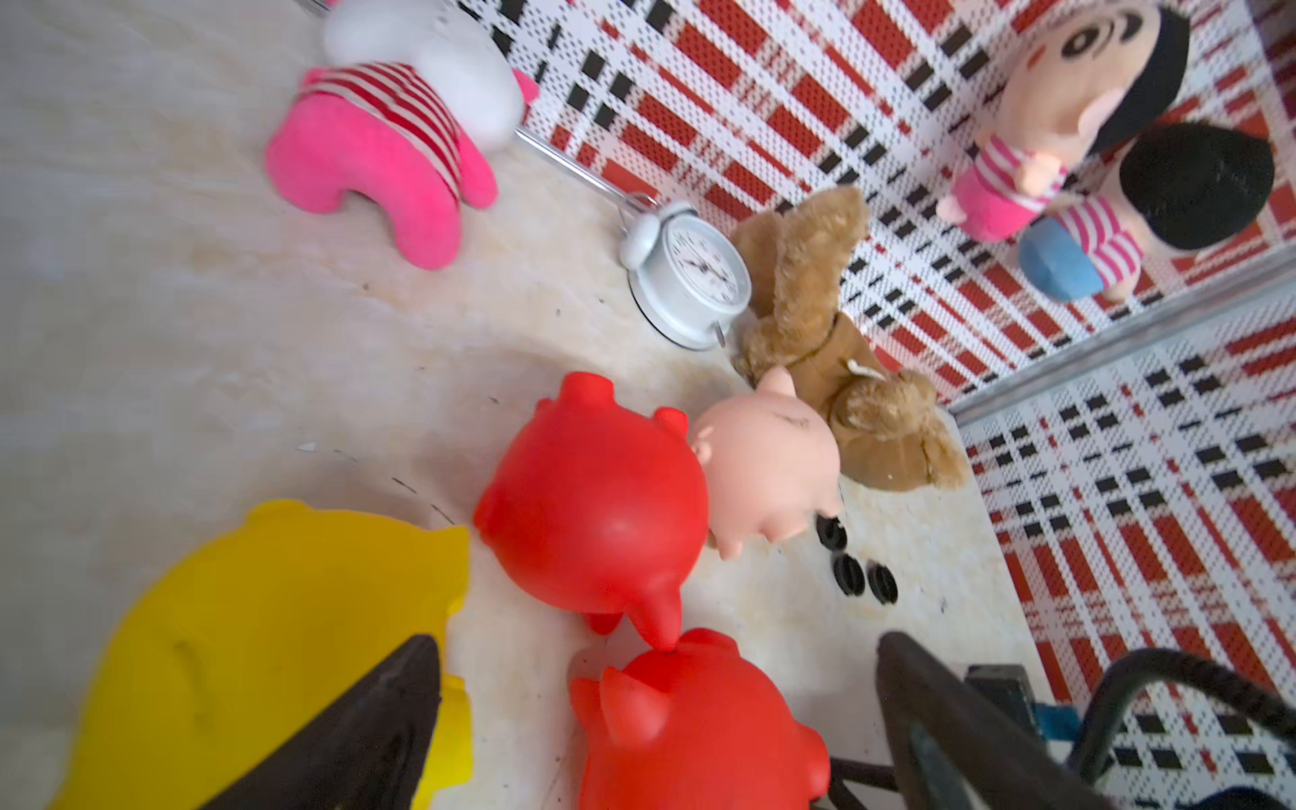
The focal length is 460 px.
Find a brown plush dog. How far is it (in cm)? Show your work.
Location: (902, 453)
Edges: (772, 212), (879, 488)
Size in pixels = sqrt((879 - 772)**2 + (488 - 212)**2) = 296 px
True size ~ 28.4 cm
Distance from the camera = focal length * true size / size in pixels = 460 * 28.4 / 296 = 44.1 cm
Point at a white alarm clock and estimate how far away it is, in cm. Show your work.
Location: (690, 282)
Edges: (631, 223), (730, 322)
Size in pixels = sqrt((730 - 631)**2 + (322 - 223)**2) = 140 px
True size ~ 12.0 cm
Distance from the camera = focal length * true size / size in pixels = 460 * 12.0 / 140 = 39.4 cm
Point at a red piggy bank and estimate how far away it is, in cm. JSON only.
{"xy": [591, 510], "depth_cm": 20.3}
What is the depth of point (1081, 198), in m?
0.471
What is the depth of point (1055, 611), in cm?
63.5
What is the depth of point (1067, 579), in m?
0.635
